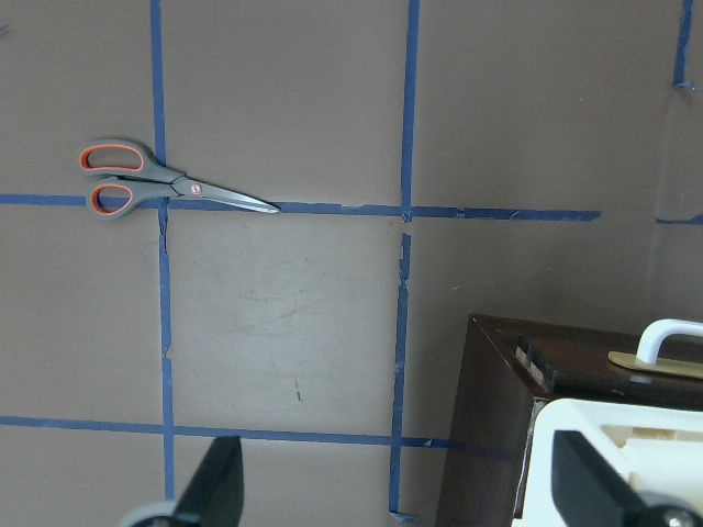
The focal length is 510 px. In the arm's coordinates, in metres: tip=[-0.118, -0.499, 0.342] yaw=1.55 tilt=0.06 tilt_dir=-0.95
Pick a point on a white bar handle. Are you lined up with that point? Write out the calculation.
White bar handle: at (662, 328)
Going straight down, the gripper lands at: (384, 273)
Offset right in the picture ≈ 0.182 m
Offset up in the picture ≈ -0.013 m
Picture right, in the arm's axes = (cos(yaw), sin(yaw)) = (cos(1.55), sin(1.55)) = (0.021, 1.000)
Picture up, in the arm's axes = (-sin(yaw), cos(yaw)) = (-1.000, 0.021)
Move = offset right × picture right + offset up × picture up = 0.182 × (0.021, 1.000) + (-0.013) × (-1.000, 0.021) = (0.017, 0.182) m
Goal = tip + move = (-0.118, -0.499) + (0.017, 0.182) = (-0.101, -0.317) m
Distance to move = √(0.017² + 0.182²) = 0.183 m
Lined up (within 0.02 m)? 0.183 ≥ 0.02, so no
